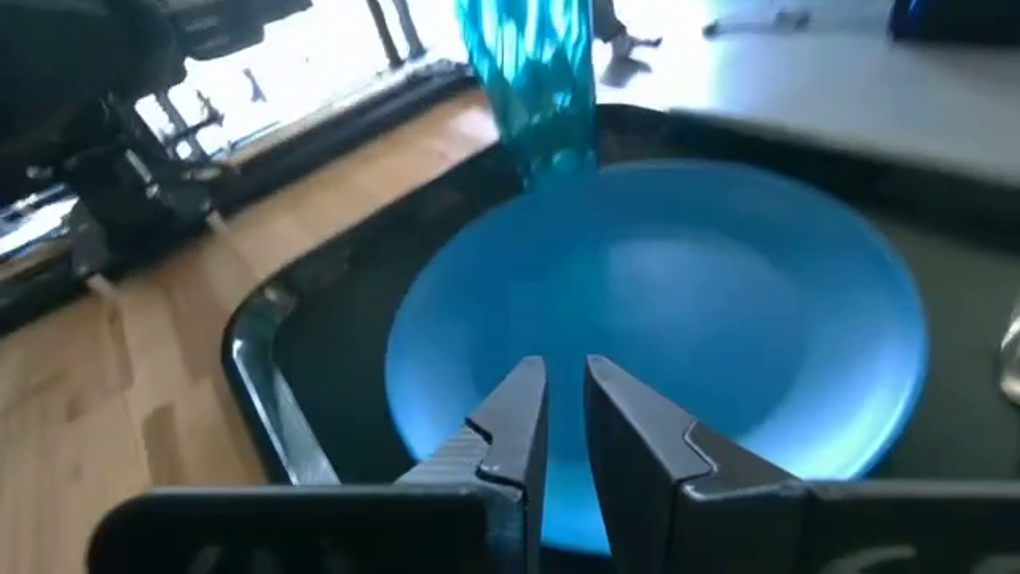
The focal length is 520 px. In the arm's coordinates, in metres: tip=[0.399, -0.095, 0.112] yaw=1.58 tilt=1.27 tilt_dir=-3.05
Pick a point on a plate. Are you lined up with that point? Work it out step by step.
Plate: at (686, 303)
Spot straight below the gripper: below the image
Gap right in the image ≈ 0.048 m
Gap up in the image ≈ 0.133 m
Image right, in the arm's axes = (cos(yaw), sin(yaw)) = (cos(1.58), sin(1.58)) = (-0.009, 1.000)
Image up, in the arm's axes = (-sin(yaw), cos(yaw)) = (-1.000, -0.009)
Move = gap right · image right + gap up · image up = 0.048 · (-0.009, 1.000) + 0.133 · (-1.000, -0.009) = (-0.133, 0.047) m
New position = tip + move = (0.399, -0.095) + (-0.133, 0.047) = (0.266, -0.048) m
Length of the move = √((-0.133)² + 0.047²) = 0.141 m
Lined up (within 0.02 m)? 0.141 ≥ 0.02, so no
